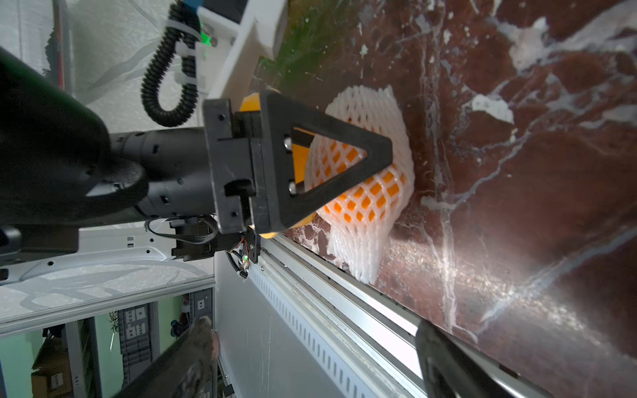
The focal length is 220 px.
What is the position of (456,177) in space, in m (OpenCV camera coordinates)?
(0.103, -0.015, 0.159)

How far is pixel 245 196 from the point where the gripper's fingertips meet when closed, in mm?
67

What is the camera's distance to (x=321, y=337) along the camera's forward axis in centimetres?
29.2

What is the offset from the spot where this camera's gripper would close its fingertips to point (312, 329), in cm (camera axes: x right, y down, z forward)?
(0.2, 11.5, 21.2)

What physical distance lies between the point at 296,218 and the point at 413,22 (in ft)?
0.590

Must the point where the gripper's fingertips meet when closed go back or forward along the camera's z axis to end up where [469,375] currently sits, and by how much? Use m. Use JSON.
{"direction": "back", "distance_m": 0.031}

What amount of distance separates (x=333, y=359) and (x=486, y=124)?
0.274 metres

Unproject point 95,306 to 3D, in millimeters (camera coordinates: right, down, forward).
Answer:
(-611, 281, 633)

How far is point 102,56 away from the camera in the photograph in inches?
22.61

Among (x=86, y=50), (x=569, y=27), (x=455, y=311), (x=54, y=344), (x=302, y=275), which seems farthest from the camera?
(x=54, y=344)

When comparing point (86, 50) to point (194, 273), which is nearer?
point (86, 50)

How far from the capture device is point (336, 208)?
15.3 centimetres

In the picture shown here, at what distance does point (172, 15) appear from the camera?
13.9cm

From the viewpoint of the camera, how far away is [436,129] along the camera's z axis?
0.169 metres

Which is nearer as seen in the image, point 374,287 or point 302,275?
point 374,287

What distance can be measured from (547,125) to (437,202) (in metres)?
0.071

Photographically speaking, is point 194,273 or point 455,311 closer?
point 455,311

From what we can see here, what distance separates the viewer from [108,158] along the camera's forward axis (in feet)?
0.391

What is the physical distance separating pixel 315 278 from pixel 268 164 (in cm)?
22.6

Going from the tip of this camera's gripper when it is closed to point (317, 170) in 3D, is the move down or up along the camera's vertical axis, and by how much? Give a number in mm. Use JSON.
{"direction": "up", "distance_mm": 70}

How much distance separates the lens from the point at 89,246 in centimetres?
33.4

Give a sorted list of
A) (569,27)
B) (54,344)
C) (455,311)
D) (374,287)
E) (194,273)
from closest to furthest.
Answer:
(569,27) → (455,311) → (374,287) → (194,273) → (54,344)

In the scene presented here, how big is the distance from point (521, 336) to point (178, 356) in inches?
7.16

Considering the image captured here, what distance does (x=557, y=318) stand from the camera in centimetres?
12.2

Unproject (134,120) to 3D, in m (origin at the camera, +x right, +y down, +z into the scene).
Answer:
(-0.496, -0.209, 0.630)

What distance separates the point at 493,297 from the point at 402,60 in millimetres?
180

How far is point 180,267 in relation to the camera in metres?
0.755
